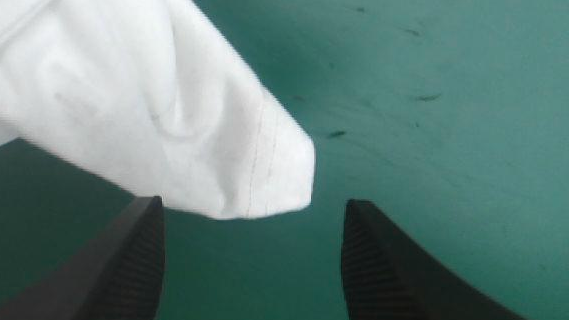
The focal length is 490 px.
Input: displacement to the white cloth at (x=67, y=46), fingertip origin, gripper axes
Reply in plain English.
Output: Approximately 0.051 meters to the left, 0.040 meters up and 0.030 meters forward.
